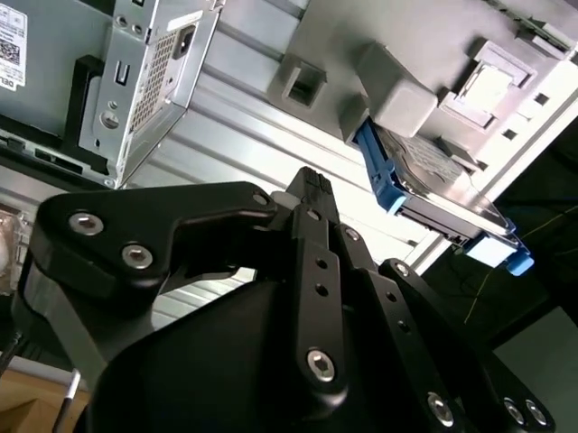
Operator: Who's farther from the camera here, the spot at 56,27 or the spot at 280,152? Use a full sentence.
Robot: Of the spot at 56,27 and the spot at 280,152, the one with the larger depth is the spot at 280,152.
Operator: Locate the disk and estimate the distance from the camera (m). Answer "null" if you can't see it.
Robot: 433,185, 0.242m
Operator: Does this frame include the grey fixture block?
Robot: Yep
